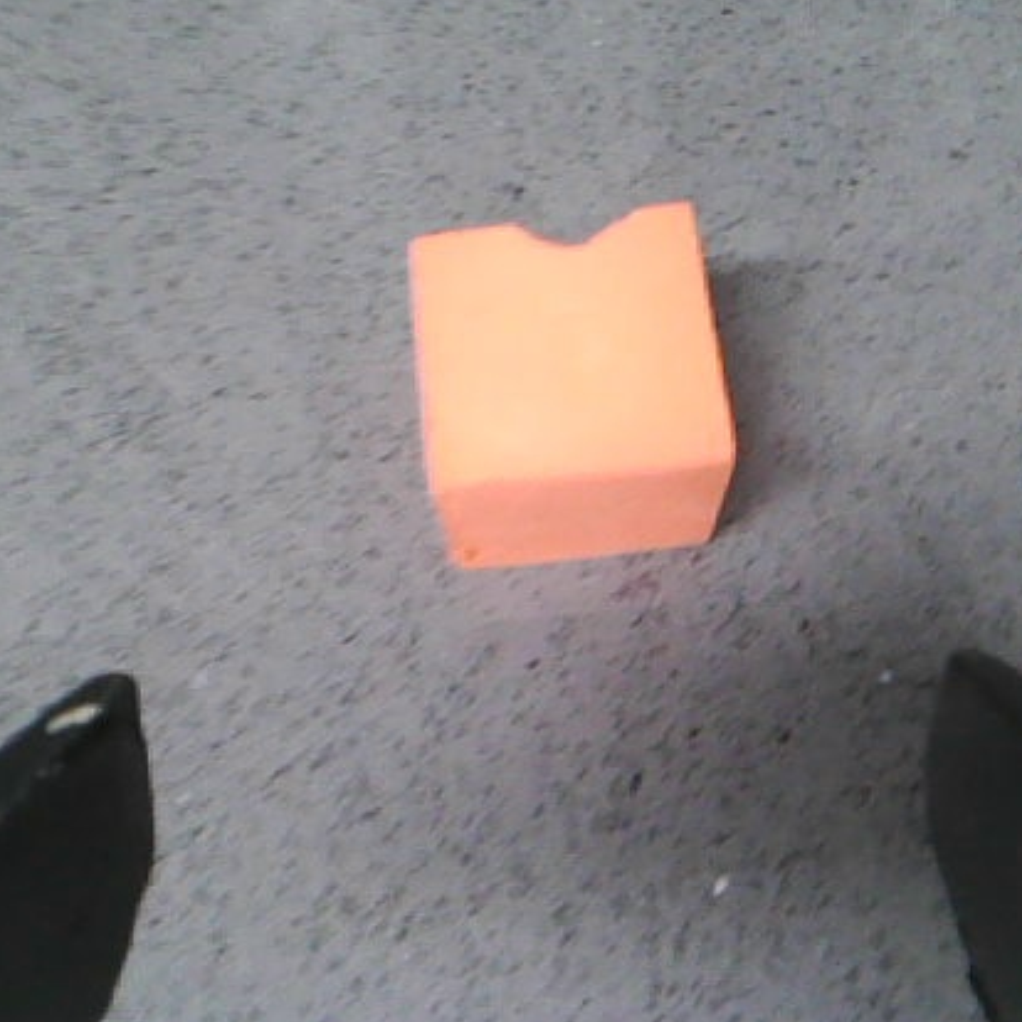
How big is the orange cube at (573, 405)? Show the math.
Actual size ≈ 7.3 cm
Edges: (553, 243), (593, 554)
Size in the image = √((593 − 553)² + (554 − 243)²) = 314 px
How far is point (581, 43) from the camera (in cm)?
34.9
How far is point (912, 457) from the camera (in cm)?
29.6
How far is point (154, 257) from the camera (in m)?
0.324
